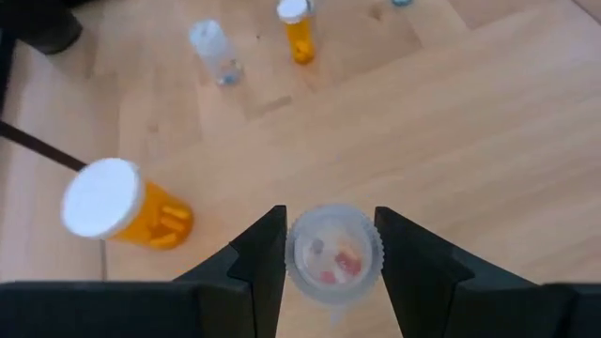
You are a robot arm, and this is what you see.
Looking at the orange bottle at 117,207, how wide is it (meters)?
0.042 m.
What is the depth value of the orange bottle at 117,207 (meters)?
0.157 m.
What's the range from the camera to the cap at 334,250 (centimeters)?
8.9 cm.
